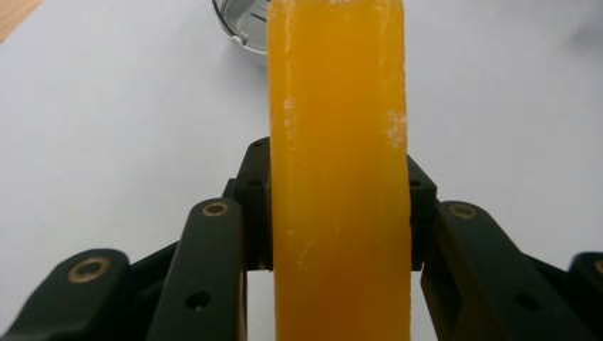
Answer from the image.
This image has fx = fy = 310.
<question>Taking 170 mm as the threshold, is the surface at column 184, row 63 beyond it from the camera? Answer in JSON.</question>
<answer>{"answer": true}</answer>
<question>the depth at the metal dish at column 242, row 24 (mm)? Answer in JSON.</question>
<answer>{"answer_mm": 222}</answer>
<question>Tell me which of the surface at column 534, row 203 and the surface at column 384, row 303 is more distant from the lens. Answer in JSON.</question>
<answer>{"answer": "surface at column 534, row 203"}</answer>
